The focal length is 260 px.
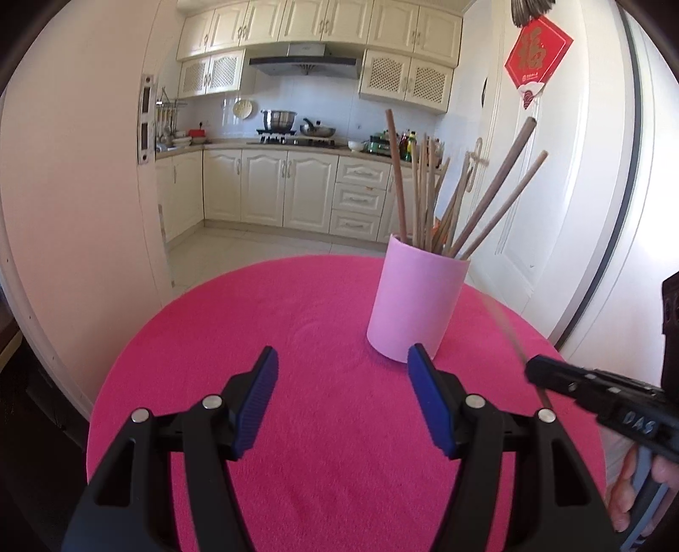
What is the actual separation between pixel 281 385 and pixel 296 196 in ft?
6.603

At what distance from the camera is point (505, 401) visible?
0.219m

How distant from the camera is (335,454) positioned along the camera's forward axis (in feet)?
0.551

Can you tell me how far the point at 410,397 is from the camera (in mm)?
224

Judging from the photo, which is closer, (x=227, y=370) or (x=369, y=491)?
(x=369, y=491)

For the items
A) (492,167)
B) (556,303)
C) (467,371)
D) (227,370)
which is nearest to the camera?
(227,370)

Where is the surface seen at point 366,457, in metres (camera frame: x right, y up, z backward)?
(0.019, -0.134, -0.169)

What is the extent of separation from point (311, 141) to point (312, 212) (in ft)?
2.004

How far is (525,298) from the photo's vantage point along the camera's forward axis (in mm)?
538

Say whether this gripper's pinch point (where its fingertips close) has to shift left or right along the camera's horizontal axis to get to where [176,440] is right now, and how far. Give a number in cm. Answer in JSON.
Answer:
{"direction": "left", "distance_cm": 5.2}

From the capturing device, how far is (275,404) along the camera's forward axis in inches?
7.77

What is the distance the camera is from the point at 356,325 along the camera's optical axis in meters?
0.303

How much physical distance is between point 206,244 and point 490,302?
6.775 feet

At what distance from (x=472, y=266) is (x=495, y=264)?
171mm

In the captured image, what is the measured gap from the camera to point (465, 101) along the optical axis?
4.323ft

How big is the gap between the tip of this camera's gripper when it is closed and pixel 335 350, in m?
0.138

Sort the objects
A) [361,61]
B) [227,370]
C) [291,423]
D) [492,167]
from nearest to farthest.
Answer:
[291,423] → [227,370] → [492,167] → [361,61]

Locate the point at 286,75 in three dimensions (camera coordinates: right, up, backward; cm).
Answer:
(-51.9, 196.5, -185.7)

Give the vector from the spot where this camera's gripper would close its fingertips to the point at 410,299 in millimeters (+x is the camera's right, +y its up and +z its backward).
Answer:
(57, 22, -80)

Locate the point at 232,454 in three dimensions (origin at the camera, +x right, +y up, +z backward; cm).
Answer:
(-3.2, -5.0, -6.0)

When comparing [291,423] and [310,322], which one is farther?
[310,322]

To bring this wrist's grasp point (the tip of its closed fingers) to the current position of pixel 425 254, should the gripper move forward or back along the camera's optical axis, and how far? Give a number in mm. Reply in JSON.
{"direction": "forward", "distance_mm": 68}

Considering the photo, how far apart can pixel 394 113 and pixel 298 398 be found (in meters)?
2.458

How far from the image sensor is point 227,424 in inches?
2.67

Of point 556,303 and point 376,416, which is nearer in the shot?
point 376,416

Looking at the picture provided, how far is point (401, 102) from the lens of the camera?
1799mm

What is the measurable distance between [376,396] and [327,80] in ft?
8.401
